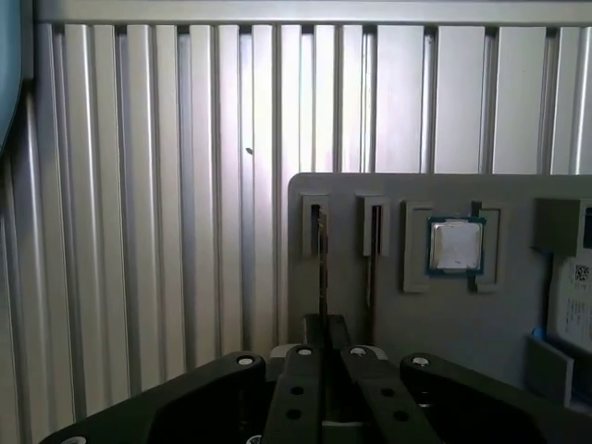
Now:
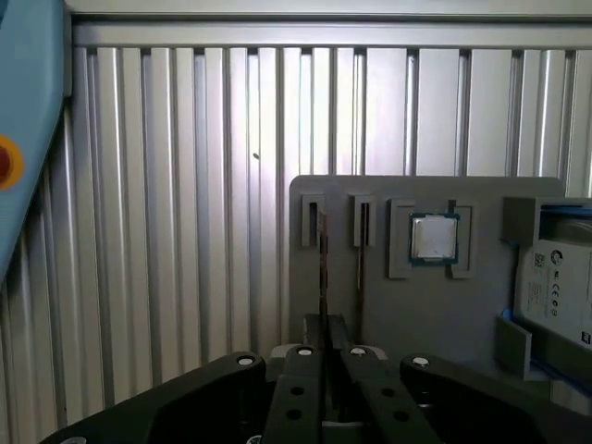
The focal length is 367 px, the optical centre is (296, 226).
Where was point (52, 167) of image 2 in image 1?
[14, 160]
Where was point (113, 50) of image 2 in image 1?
[83, 27]
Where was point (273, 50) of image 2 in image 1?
[269, 27]
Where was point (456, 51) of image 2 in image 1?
[481, 29]
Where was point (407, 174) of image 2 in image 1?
[423, 171]
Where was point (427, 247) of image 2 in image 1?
[448, 256]
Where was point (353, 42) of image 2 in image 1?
[362, 18]
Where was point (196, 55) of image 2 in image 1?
[180, 33]
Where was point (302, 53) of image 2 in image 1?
[303, 31]
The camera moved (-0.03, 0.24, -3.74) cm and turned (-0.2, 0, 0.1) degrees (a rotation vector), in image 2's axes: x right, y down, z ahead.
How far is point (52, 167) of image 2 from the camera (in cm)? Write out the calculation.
In image 1: (14, 160)
Lens distortion: small
Corrected for the turn = (14, 160) rotated by (0.2, 0, -0.1) degrees = (14, 159)
Parallax in x = 14 - 52 = -38 px
Pixels from centre = 14 - 296 = -282 px
Depth = (focal length * move right - pixels from centre * move ahead) / parallax = (367 * (-0.03) - (-282) * (-3.74)) / (-38) = (-11.01 - 1054.68) / (-38) = -1065.69 / (-38) = 28.0 cm
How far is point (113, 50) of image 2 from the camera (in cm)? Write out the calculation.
In image 1: (83, 27)
Lens distortion: small
Corrected for the turn = (83, 27) rotated by (0.2, 0, -0.1) degrees = (82, 26)
Parallax in x = 82 - 113 = -31 px
Pixels from centre = 82 - 296 = -214 px
Depth = (focal length * move right - pixels from centre * move ahead) / parallax = (367 * (-0.03) - (-214) * (-3.74)) / (-31) = (-11.01 - 800.36) / (-31) = -811.37 / (-31) = 26.2 cm
